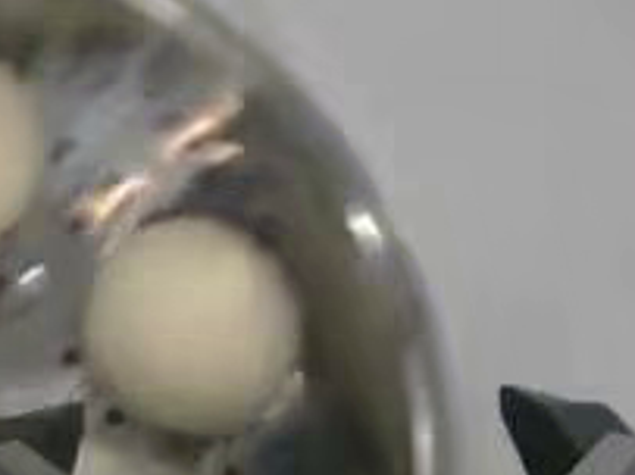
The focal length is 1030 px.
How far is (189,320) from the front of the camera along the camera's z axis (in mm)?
332

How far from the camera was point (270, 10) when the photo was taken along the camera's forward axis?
0.729 meters

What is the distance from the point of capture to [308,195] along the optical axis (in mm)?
371

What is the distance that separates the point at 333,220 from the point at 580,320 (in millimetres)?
236

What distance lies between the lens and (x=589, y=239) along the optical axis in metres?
0.549

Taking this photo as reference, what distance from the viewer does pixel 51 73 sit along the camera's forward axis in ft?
1.239

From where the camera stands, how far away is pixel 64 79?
37.9cm

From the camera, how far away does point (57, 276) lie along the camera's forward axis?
1.183 feet

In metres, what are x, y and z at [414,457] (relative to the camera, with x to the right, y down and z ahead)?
(0.029, 0.066, 0.320)

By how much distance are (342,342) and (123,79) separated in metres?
0.126

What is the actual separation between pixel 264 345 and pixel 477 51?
31.6cm

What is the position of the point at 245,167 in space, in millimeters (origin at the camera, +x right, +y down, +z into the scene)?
(-27, -26, 381)

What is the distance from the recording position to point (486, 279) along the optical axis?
60.1 centimetres

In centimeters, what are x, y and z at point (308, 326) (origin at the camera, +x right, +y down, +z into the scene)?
(-0.4, 3.1, 36.5)

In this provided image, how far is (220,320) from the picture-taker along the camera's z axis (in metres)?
0.333
